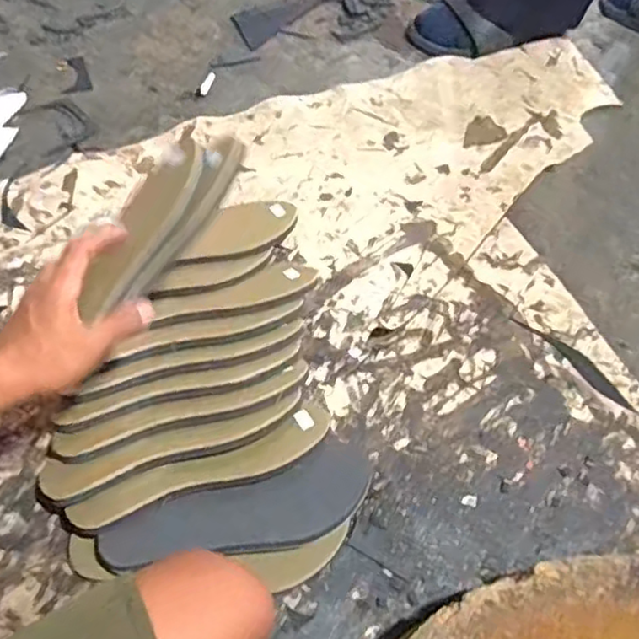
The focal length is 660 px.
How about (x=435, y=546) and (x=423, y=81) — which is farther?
(x=423, y=81)

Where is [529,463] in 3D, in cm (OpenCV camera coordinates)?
(20.9, 14.3, 66.1)

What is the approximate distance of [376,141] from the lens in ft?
2.91

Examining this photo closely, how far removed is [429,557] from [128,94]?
0.72 m

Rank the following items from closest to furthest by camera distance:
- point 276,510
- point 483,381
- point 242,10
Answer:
point 276,510 → point 483,381 → point 242,10

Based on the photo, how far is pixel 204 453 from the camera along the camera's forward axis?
24.61 inches

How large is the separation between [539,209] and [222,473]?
504mm

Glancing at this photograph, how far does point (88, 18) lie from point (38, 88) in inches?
6.22

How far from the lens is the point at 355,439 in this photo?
671 millimetres

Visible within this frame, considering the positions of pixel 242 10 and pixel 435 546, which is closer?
pixel 435 546

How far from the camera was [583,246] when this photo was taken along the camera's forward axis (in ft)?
2.61

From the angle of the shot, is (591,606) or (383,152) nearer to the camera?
(591,606)

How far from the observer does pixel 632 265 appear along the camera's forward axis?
0.78 metres

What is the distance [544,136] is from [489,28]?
0.583 feet

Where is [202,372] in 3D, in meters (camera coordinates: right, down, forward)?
(-0.116, 0.052, 0.662)

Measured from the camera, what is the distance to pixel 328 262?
78.5cm

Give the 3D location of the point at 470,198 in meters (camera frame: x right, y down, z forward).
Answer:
(0.190, -0.152, 0.835)

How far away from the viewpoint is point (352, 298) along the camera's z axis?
2.478 ft

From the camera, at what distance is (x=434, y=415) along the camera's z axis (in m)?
0.69

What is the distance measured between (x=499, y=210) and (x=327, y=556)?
47.2cm

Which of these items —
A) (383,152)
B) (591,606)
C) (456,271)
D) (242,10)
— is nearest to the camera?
(591,606)

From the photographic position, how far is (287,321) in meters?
0.69

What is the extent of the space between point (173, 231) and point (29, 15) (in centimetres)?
68.3
